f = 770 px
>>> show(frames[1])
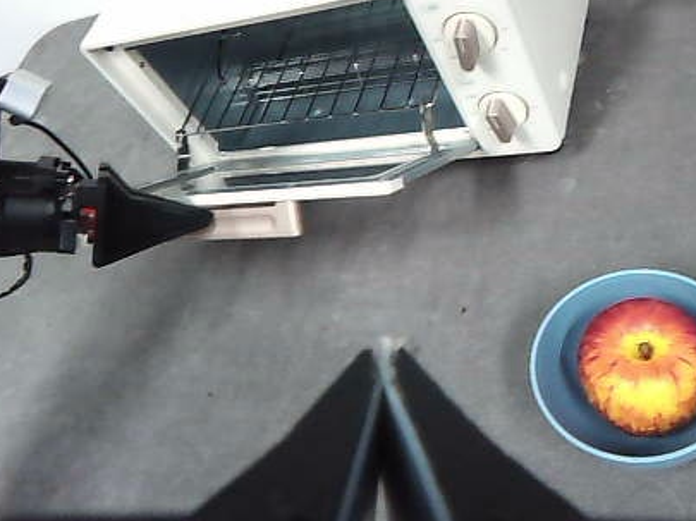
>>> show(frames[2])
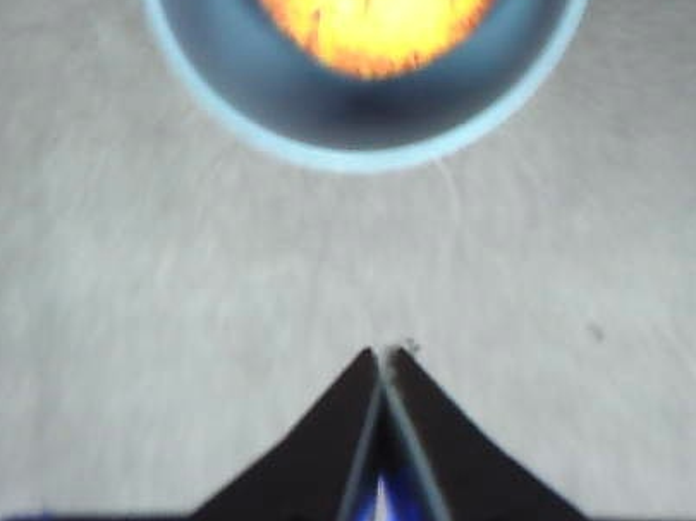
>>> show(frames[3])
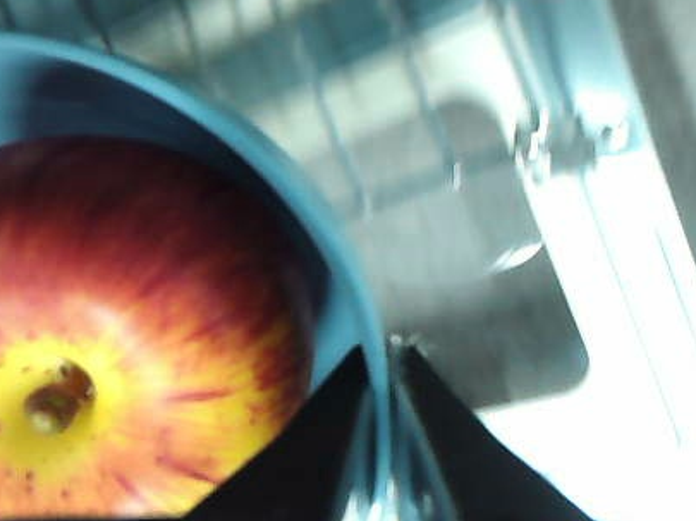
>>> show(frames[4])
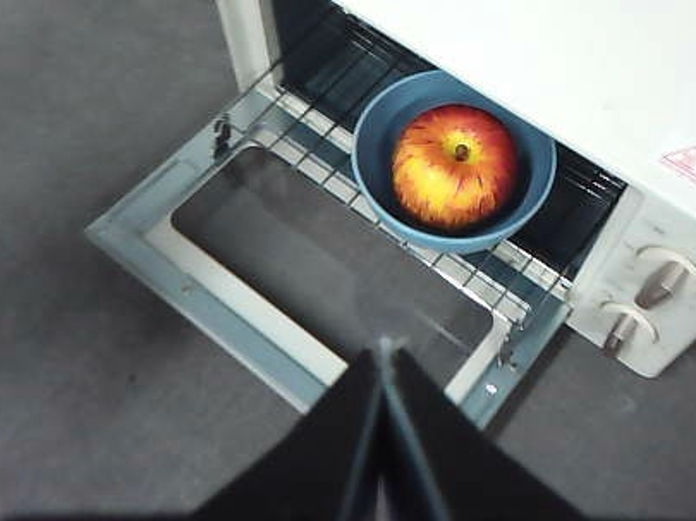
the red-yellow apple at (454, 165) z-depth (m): 0.429
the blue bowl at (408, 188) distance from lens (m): 0.440
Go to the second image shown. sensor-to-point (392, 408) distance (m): 0.108
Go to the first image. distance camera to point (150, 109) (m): 0.679
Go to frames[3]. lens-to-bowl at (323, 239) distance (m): 0.117
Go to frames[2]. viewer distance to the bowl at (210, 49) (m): 0.231
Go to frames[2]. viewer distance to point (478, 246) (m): 0.263
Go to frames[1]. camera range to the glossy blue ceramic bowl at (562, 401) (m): 0.472
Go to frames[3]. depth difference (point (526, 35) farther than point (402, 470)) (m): 0.115
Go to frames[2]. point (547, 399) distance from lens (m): 0.265
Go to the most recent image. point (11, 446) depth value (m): 0.516
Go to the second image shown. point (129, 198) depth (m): 0.282
